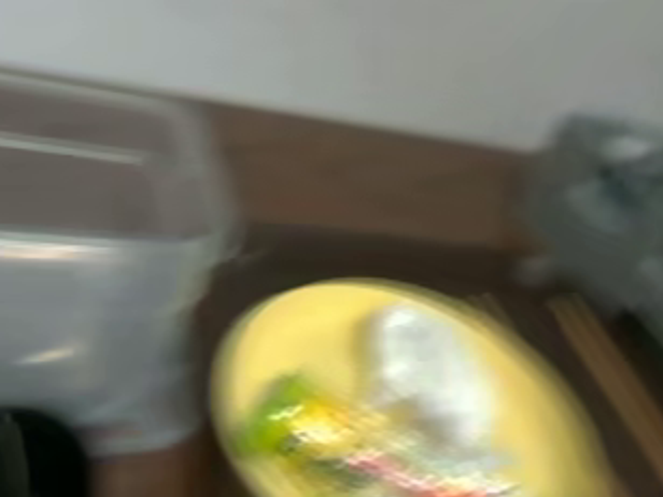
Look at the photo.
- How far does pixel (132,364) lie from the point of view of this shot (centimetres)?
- 32.9 cm
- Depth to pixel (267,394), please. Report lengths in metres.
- 0.338 m
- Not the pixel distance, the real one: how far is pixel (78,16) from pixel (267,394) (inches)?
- 14.2 in
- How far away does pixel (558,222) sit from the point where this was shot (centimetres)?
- 55.0 cm
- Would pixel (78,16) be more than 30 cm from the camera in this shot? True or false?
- true
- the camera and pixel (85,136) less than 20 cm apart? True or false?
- false
